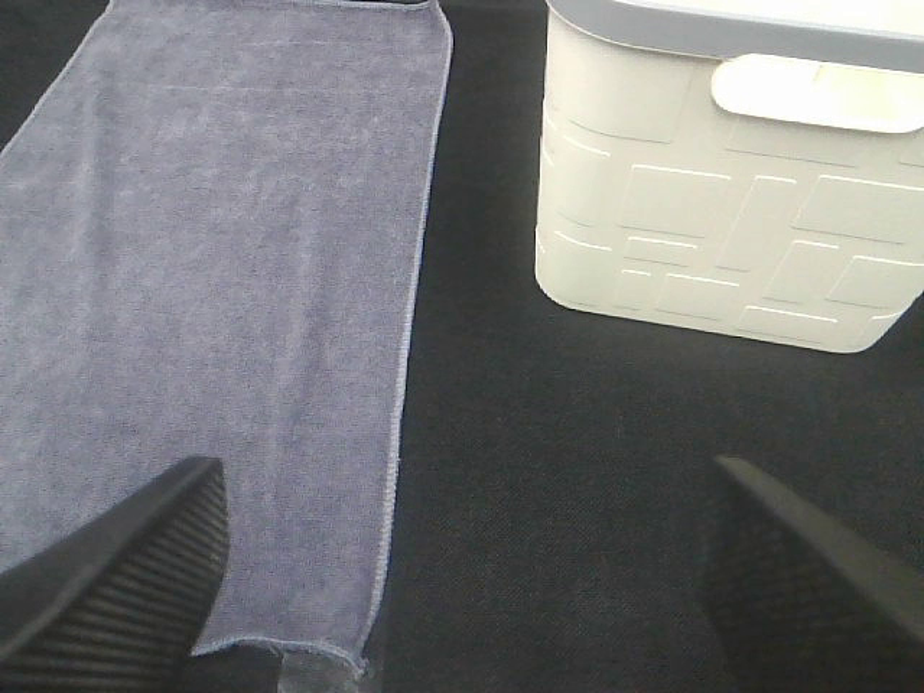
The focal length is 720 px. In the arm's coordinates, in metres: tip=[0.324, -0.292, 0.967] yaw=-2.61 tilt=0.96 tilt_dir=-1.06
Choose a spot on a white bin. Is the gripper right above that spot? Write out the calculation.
White bin: pixel (732, 176)
Spot straight below the gripper: below the picture
Gap right in the picture ~ 0.141 m
Gap up in the picture ~ 0.215 m
Picture right, in the arm's axes = (cos(yaw), sin(yaw)) = (cos(-2.61), sin(-2.61)) = (-0.862, -0.507)
Picture up, in the arm's axes = (-sin(yaw), cos(yaw)) = (0.507, -0.862)
Move = gap right * picture right + gap up * picture up = 0.141 * (-0.862, -0.507) + 0.215 * (0.507, -0.862) = (-0.013, -0.257) m
Target = tip + move = (0.324, -0.292) + (-0.013, -0.257) = (0.311, -0.549) m
Distance to move = sqrt((-0.013)**2 + (-0.257)**2) = 0.257 m
Lined up (within 0.02 m)? 0.257 >= 0.02, so no
